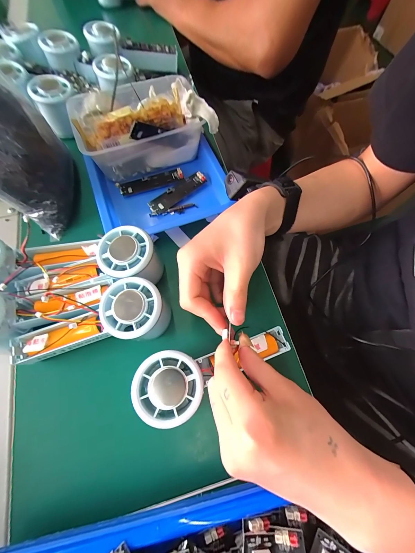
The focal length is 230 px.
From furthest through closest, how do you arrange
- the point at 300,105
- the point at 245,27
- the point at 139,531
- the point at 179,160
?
the point at 300,105 → the point at 245,27 → the point at 179,160 → the point at 139,531

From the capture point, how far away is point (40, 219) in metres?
0.286

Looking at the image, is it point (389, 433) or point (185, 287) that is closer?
point (185, 287)

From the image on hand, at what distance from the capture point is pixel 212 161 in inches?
13.48

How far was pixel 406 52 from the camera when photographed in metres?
0.261

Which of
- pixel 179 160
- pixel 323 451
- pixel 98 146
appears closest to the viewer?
pixel 323 451

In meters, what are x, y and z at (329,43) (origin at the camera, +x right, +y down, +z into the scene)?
(0.276, -0.529, 0.514)

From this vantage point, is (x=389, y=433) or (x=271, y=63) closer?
(x=389, y=433)

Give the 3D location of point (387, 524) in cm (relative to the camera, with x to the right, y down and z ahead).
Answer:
(10.7, 14.8, 13.5)

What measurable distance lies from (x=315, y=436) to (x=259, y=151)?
0.686m

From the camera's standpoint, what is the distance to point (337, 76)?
4.270ft

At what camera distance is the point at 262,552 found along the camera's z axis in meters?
0.155

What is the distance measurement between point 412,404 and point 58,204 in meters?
0.494

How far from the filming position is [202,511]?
0.560ft

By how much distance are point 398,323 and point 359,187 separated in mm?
176

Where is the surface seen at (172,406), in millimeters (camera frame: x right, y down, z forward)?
(-28, 102, 179)

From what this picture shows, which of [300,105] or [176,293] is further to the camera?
[300,105]

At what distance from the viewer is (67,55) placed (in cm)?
35.9

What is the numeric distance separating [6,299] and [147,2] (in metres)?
0.764

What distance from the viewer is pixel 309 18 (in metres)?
0.377

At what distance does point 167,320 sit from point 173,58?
1.572ft

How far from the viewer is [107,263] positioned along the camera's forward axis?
235 mm

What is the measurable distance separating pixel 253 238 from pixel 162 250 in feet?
0.457
